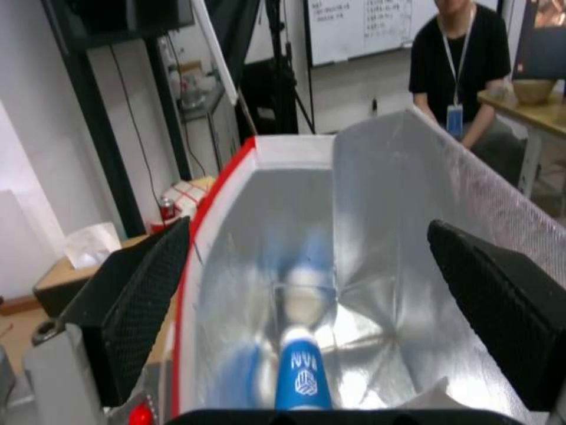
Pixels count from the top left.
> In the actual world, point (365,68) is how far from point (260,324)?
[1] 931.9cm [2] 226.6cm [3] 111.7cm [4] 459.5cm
2
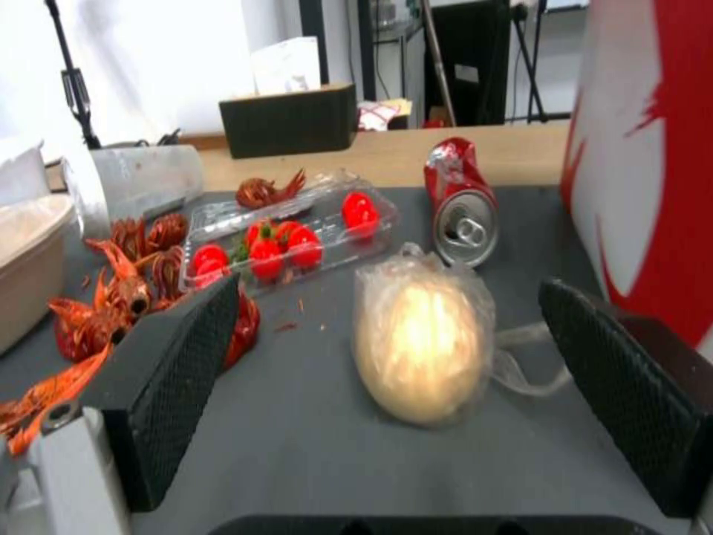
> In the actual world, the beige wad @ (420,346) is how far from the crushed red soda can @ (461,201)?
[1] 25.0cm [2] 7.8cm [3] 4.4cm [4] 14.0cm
4
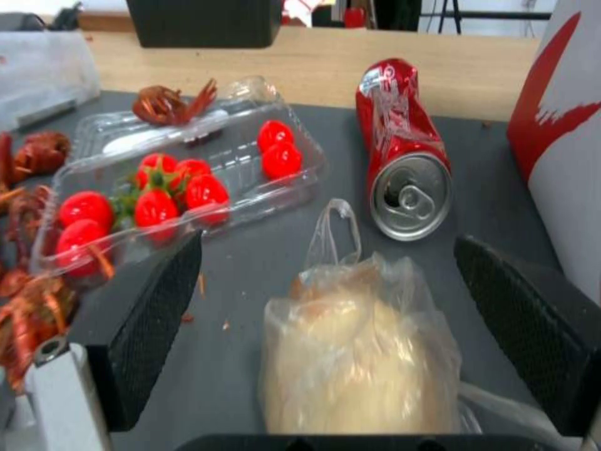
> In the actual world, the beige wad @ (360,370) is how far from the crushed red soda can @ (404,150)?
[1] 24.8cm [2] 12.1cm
2
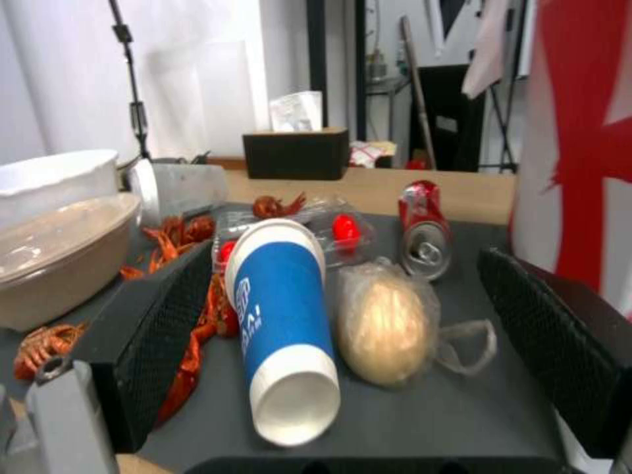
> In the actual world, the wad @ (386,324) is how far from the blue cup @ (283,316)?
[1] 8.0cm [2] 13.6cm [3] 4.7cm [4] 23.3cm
1
